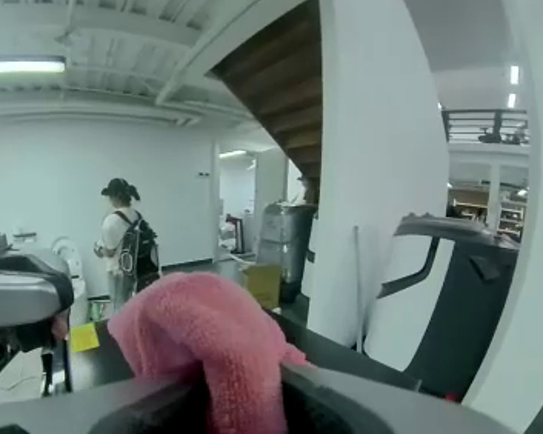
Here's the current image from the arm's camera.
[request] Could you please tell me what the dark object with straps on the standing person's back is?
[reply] A backpack
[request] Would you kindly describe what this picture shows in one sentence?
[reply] A robot's gripper holds a fuzzy pink cloth over a dark surface in a white-walled indoor space, with a person standing in the background and large bins near a staircase.
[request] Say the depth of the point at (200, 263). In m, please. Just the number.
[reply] 3.89
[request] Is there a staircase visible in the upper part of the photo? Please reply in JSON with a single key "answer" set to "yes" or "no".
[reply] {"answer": "yes"}
